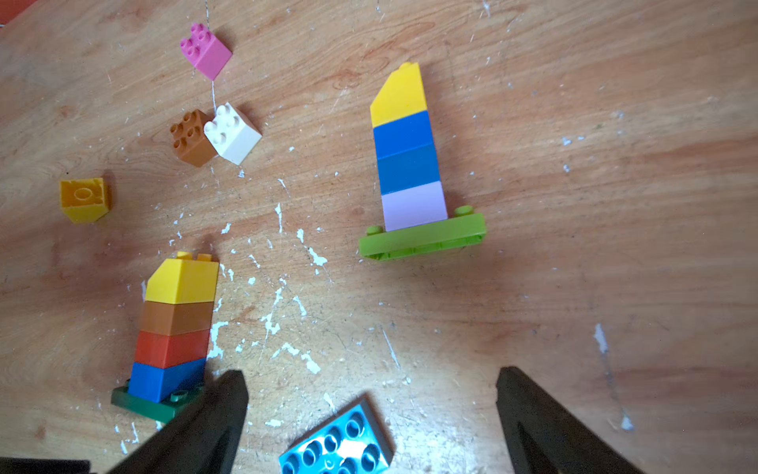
Input: Along the tool's pointing axis, how far past the tip is the pink brick at (203, 50)?
Output: 22 cm.
Input: How far do I need to slide sideways to line up with the brown square four-stud brick at (193, 149)?
Output: Left 15 cm.
Input: Can you tell how far the brown square four-stud brick at (193, 149) is from the camera?
Output: 22 cm.
Input: How far left or right should I steer the arm to line up with the pink brick at (203, 50)?
Output: Left 15 cm.
